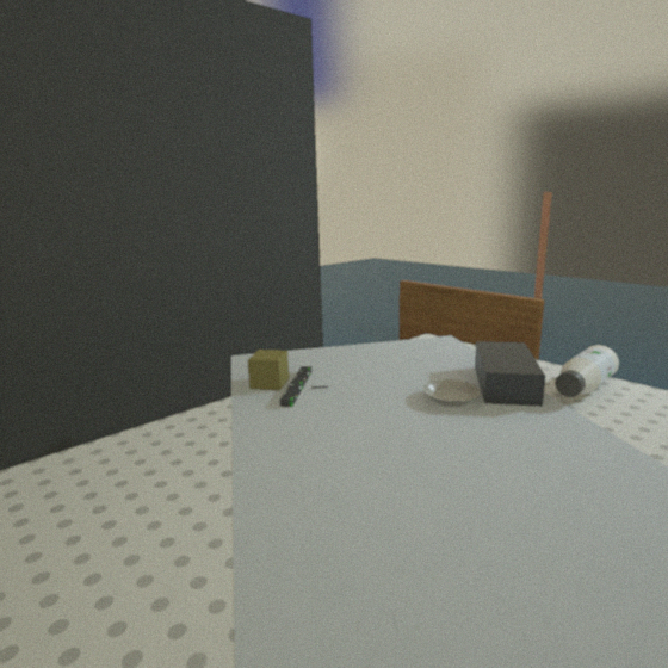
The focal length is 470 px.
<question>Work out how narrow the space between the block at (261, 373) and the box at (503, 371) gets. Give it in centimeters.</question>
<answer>approximately 25 centimeters</answer>
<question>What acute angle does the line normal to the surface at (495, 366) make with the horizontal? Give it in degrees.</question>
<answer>approximately 89 degrees</answer>
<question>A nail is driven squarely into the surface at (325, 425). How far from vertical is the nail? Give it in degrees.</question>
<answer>approximately 0 degrees</answer>
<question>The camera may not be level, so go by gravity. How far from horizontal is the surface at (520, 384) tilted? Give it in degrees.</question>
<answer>approximately 90 degrees</answer>
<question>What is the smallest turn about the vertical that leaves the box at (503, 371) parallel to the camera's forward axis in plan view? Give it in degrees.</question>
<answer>approximately 11 degrees</answer>
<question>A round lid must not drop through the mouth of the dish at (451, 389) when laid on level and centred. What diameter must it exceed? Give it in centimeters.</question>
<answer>approximately 7 centimeters</answer>
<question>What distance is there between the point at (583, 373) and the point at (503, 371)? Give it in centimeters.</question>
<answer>approximately 9 centimeters</answer>
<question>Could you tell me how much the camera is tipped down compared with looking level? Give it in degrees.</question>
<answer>approximately 16 degrees</answer>
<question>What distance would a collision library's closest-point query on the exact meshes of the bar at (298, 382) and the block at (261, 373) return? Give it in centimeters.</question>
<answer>approximately 1 centimeter</answer>
